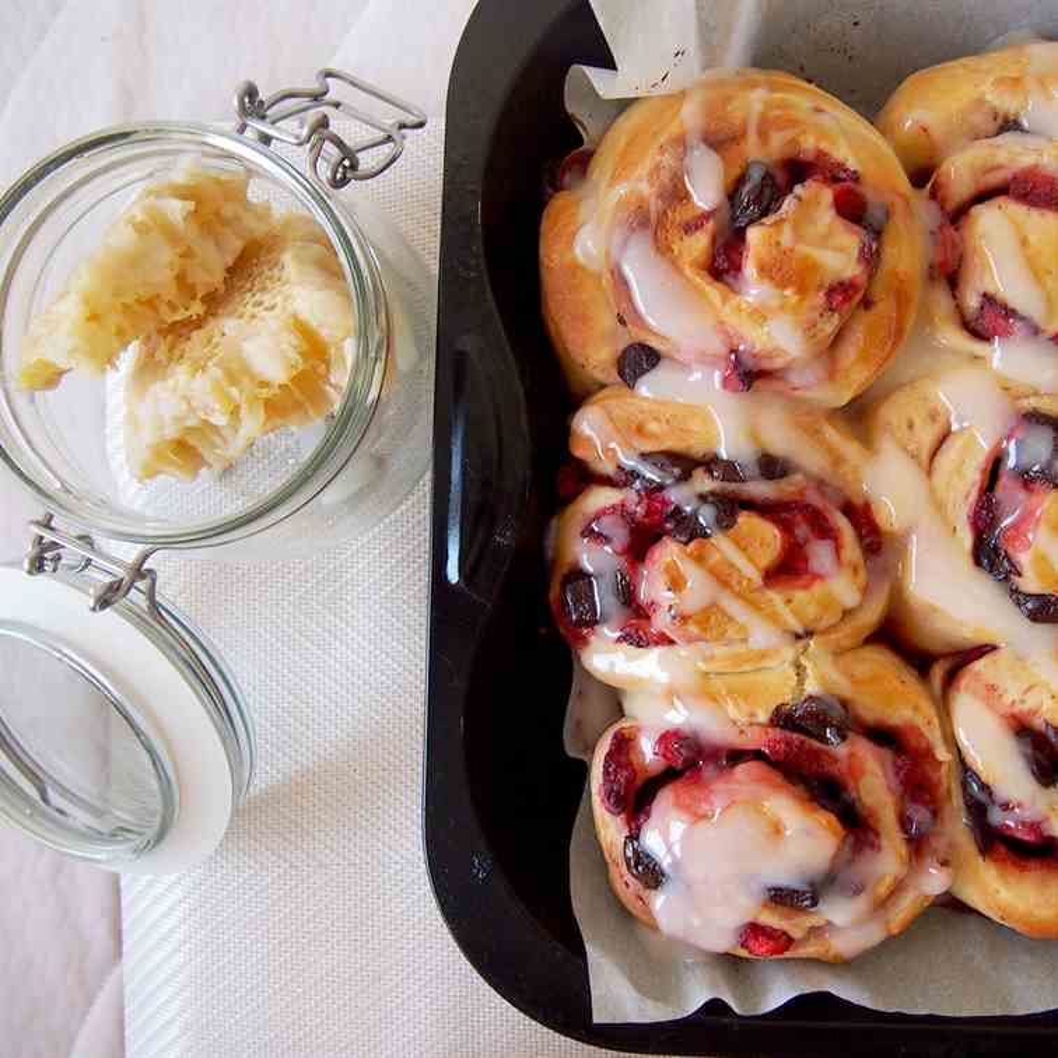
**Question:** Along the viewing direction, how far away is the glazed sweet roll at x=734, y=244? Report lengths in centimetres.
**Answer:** around 43.0 centimetres

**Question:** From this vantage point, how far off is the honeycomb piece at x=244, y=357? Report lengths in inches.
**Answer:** around 17.3 inches

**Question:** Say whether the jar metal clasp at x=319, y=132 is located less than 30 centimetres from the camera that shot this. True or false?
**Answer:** false

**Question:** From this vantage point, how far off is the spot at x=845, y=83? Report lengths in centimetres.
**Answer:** around 48.3 centimetres

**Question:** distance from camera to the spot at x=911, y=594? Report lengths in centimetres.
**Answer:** around 44.3 centimetres

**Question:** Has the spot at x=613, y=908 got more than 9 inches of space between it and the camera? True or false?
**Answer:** true

